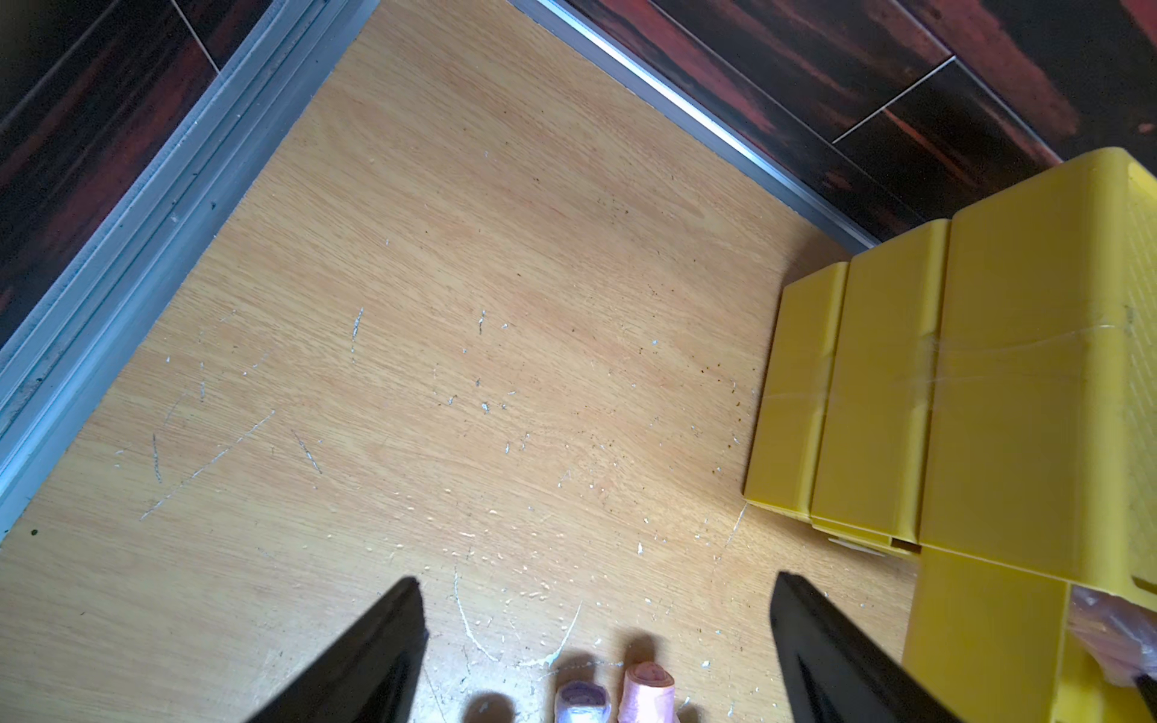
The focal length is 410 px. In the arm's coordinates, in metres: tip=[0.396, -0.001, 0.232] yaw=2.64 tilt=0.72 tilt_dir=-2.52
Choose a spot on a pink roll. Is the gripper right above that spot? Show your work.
Pink roll: pixel (648, 684)
Going straight down, the gripper lands at: (487, 490)
Gap right in the image ≈ 0.115 m
Gap up in the image ≈ -0.129 m
Image right, in the arm's axes = (cos(yaw), sin(yaw)) = (cos(2.64), sin(2.64)) = (-0.877, 0.481)
Image up, in the arm's axes = (-sin(yaw), cos(yaw)) = (-0.481, -0.877)
Move = gap right * image right + gap up * image up = 0.115 * (-0.877, 0.481) + (-0.129) * (-0.481, -0.877) = (-0.039, 0.168) m
Target = tip + move = (0.396, -0.001) + (-0.039, 0.168) = (0.357, 0.167) m
Length of the move = sqrt((-0.039)^2 + 0.168^2) = 0.172 m
Lined up (within 0.02 m)? 0.172 >= 0.02, so no
